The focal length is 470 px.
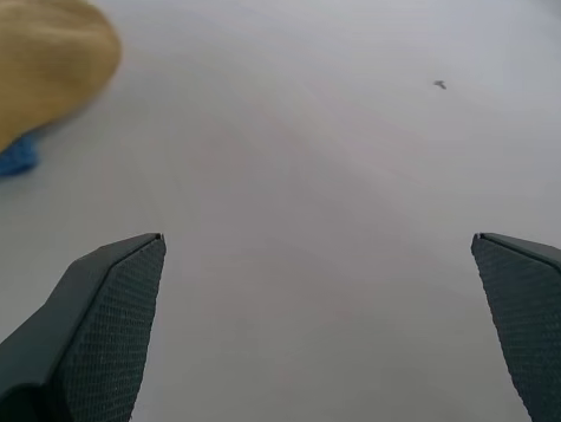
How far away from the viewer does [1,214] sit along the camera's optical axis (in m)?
0.165

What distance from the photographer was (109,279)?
0.239 ft

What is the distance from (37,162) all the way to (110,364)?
0.452 feet

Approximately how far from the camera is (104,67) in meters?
0.208

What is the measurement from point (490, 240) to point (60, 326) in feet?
0.272

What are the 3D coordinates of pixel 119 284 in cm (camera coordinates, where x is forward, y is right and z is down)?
(7.6, -2.6, 1.2)

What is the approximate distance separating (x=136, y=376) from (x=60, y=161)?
130 mm

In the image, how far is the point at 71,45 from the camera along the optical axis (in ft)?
0.644

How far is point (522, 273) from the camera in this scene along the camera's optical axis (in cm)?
8.4

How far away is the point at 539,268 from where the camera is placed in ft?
0.258

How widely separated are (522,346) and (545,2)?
0.353 metres

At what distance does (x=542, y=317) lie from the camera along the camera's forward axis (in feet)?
0.252

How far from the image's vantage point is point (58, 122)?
0.199m

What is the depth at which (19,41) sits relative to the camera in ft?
0.600

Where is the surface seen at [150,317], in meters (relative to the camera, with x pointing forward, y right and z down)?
(0.092, -0.026, 0.021)

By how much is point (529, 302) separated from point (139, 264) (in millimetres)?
70

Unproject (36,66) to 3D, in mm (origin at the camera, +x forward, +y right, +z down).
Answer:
(186, -98, -58)
